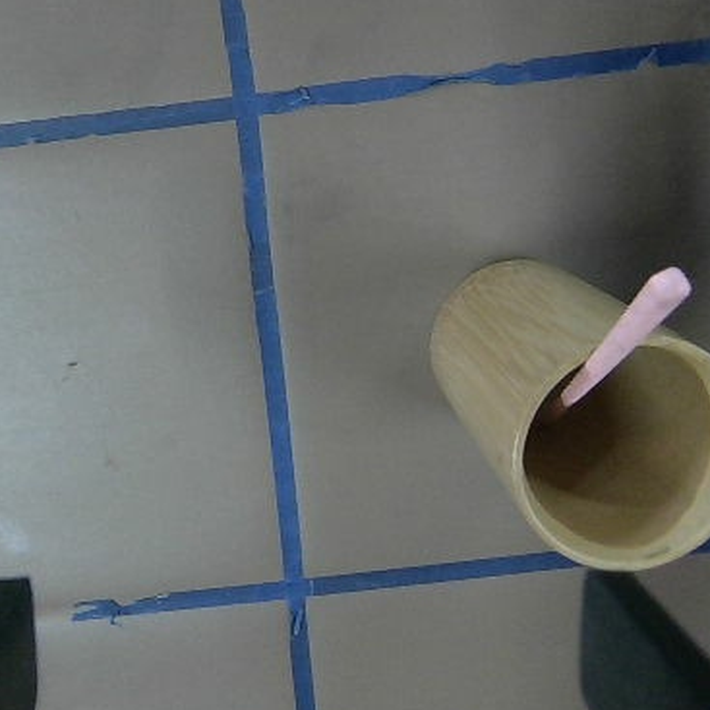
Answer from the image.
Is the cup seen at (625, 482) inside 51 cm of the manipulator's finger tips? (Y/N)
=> Y
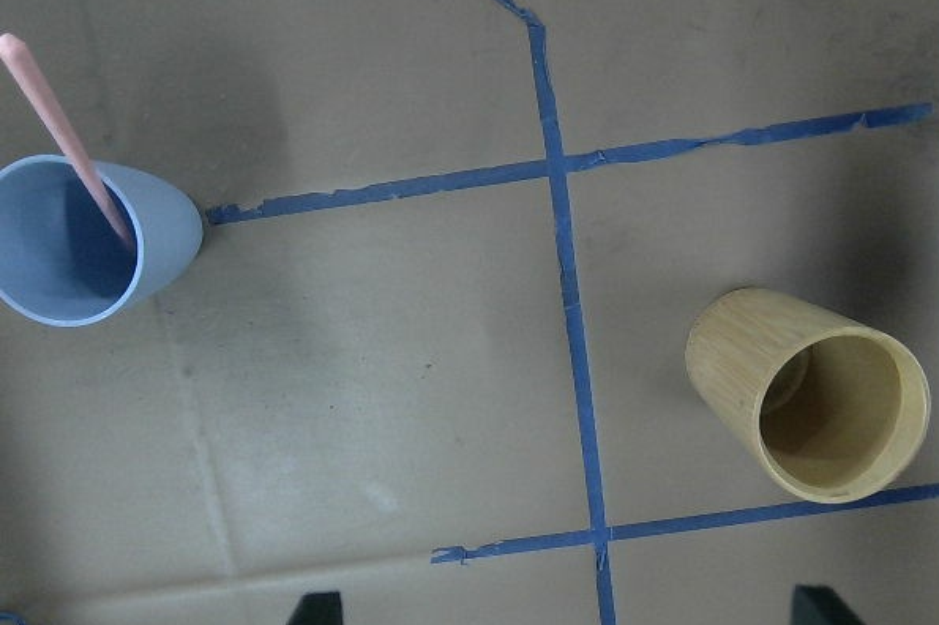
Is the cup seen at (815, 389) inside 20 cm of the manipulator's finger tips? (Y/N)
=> N
